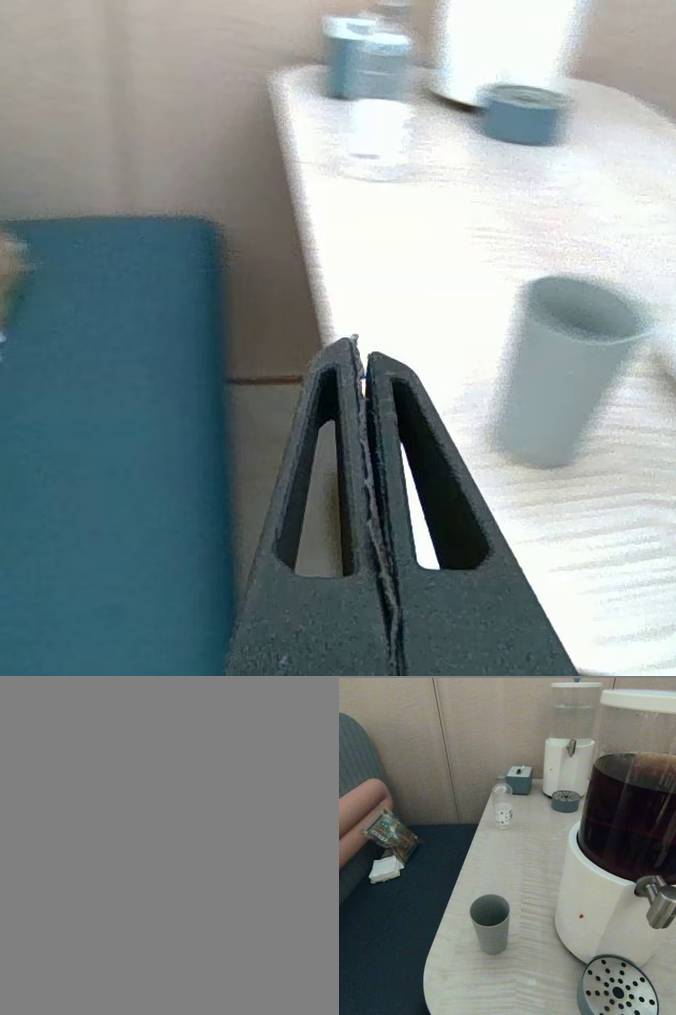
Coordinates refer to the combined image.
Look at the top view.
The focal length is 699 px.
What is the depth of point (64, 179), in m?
1.501
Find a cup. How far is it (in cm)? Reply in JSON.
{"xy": [563, 370], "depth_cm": 41.8}
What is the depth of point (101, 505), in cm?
87.2
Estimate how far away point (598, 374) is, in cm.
41.7
